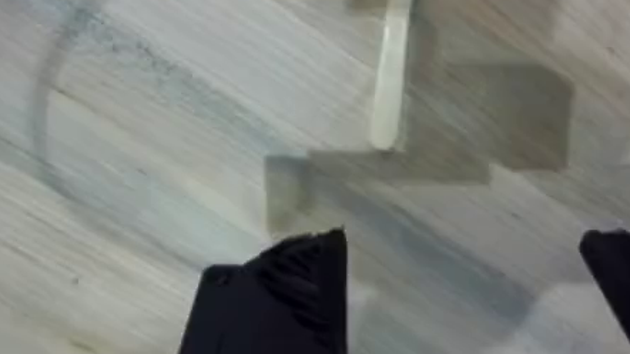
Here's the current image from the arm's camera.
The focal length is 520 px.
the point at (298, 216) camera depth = 26.0cm
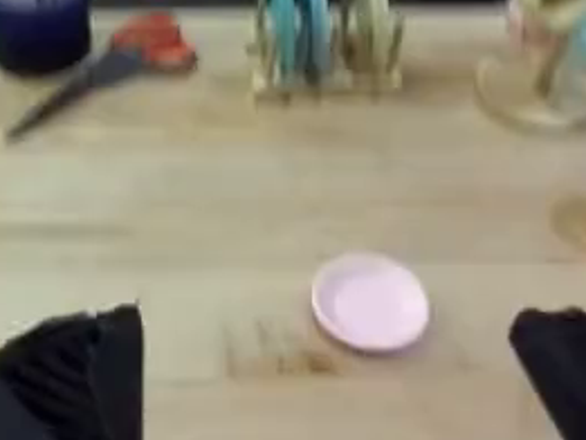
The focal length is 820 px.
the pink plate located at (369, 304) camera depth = 57.9cm
